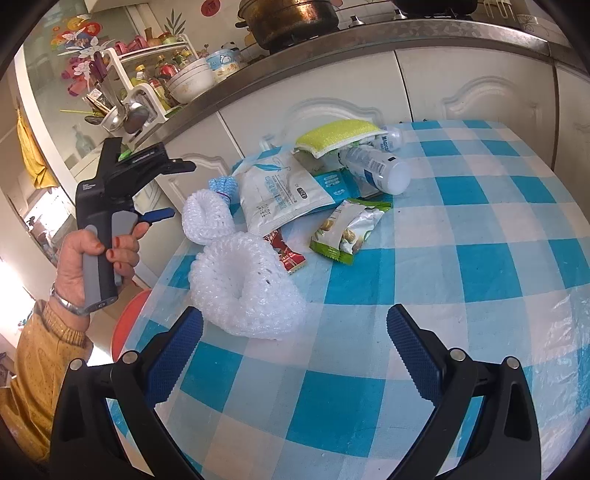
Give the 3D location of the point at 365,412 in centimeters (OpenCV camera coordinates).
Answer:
(4.3, 10.4, 10.7)

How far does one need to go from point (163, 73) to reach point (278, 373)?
0.853 meters

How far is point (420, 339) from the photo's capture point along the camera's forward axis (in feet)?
0.245

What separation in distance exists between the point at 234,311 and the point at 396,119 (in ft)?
1.457

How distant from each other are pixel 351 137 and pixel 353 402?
0.808 feet

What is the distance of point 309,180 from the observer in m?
0.262

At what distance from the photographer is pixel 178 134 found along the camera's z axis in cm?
52.2

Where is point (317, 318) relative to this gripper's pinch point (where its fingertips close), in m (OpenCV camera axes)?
(0.015, 0.021, 0.040)

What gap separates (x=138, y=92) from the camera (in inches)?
16.61

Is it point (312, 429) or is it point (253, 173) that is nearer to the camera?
point (312, 429)

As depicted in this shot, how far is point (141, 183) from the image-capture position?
221mm

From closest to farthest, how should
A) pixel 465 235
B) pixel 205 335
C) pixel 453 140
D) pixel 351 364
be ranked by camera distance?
pixel 351 364, pixel 465 235, pixel 205 335, pixel 453 140

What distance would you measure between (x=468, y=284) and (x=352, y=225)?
111mm

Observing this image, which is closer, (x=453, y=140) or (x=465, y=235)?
(x=465, y=235)

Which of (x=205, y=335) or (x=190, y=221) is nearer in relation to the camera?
(x=205, y=335)

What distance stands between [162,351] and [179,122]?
0.587 m

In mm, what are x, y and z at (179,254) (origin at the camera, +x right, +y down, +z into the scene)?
(-184, 16, 322)

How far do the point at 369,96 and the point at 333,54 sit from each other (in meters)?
0.107

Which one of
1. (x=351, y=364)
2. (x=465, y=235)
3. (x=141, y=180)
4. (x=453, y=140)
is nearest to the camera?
(x=351, y=364)

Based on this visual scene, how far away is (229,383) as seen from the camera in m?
0.153

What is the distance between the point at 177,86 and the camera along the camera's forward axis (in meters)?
0.409

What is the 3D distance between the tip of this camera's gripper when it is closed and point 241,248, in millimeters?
58

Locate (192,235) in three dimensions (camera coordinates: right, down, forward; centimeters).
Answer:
(-11.8, -1.1, 24.0)

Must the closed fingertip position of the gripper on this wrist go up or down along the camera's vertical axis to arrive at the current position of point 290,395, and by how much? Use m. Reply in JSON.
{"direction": "down", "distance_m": 0.069}

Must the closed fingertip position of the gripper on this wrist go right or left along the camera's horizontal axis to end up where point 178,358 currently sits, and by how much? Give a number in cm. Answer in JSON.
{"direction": "left", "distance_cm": 5.2}

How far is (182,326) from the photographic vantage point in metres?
0.088

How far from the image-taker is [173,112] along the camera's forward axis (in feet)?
1.547
